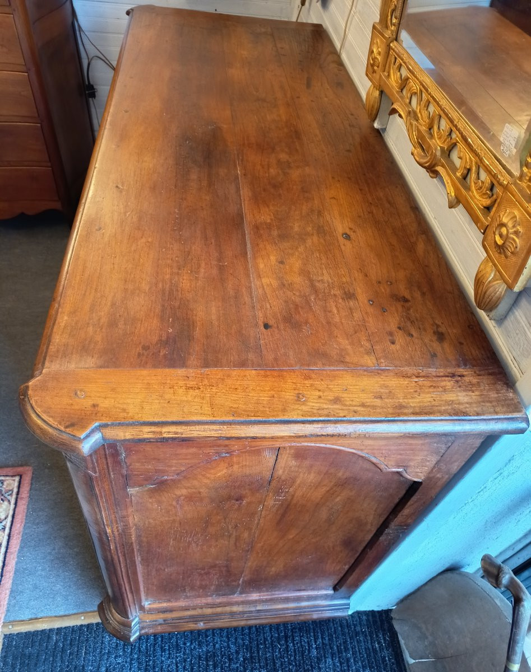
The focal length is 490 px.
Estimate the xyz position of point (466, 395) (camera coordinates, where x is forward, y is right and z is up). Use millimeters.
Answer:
(583, 241, -72)

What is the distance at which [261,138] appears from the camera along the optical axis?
3.14 feet

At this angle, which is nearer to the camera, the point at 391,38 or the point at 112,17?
the point at 391,38

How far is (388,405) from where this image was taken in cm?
56

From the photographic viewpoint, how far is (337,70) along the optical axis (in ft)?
4.06

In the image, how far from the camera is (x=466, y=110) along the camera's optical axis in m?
0.66

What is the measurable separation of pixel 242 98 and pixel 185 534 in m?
0.90

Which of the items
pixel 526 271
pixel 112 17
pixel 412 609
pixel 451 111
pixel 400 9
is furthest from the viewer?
pixel 112 17

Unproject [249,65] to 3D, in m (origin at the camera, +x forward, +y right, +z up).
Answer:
(1.21, -0.04, 0.67)

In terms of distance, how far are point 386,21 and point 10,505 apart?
1404 mm

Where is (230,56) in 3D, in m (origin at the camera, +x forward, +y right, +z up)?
(1.24, -0.09, 0.71)

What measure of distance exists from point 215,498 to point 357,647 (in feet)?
2.33

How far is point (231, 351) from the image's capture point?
0.58 metres

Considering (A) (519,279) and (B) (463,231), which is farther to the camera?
(B) (463,231)

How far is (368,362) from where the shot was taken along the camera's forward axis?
1.95 ft

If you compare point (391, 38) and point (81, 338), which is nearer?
point (81, 338)

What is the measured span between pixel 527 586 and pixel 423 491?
56 cm

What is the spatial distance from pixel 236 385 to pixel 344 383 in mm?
126

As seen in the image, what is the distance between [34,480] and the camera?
131 cm

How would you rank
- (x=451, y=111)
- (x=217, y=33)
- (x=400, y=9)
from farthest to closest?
(x=217, y=33), (x=400, y=9), (x=451, y=111)

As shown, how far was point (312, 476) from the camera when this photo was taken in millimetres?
676

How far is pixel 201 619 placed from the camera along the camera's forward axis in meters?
1.06

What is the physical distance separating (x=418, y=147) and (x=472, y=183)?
7.3 inches
